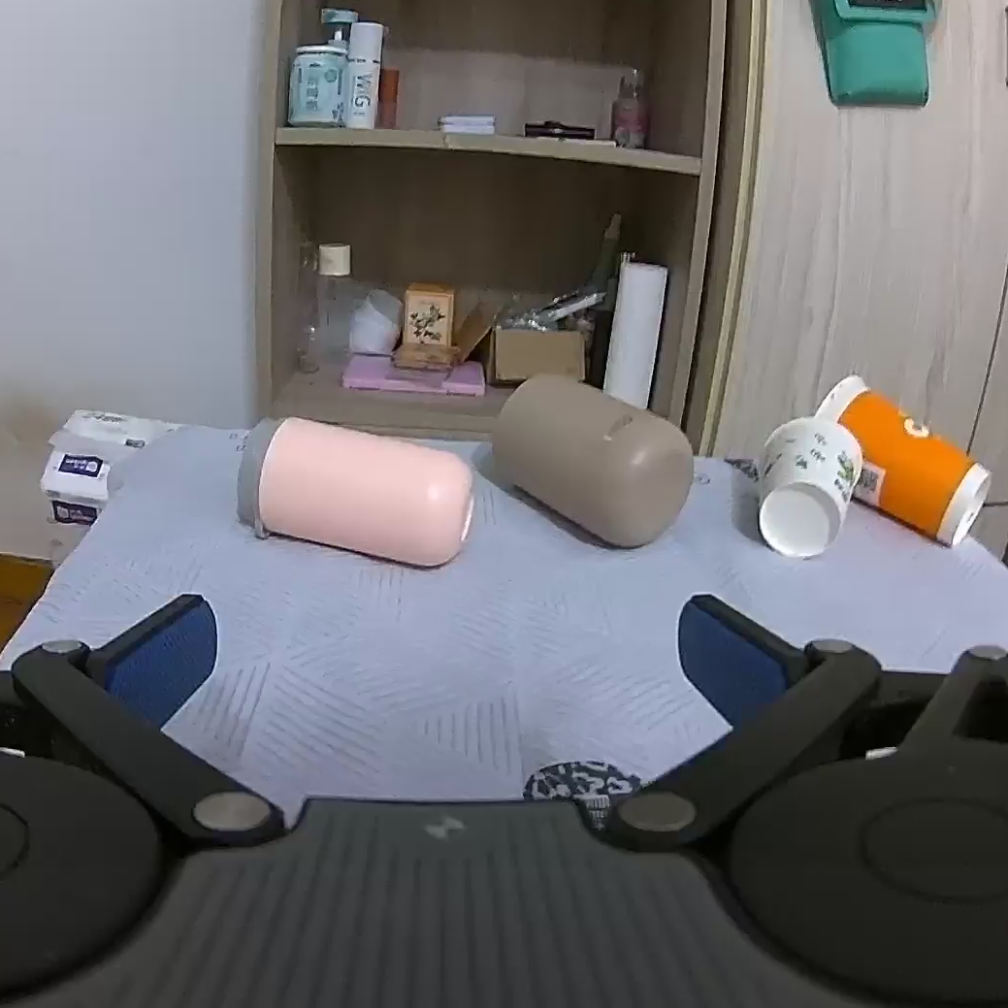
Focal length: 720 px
If you removed whichever of the taupe cup at (592,458) or the orange paper cup at (912,461) is further right in the image, which would remain?
(A) the orange paper cup
(B) the taupe cup
Answer: (B)
Suppose a light puff of air blows the orange paper cup at (912,461) slightly toward the camera's right. Do the orange paper cup at (912,461) and the taupe cup at (592,458) end up closer together or further apart?
(A) further apart
(B) closer together
Answer: (A)
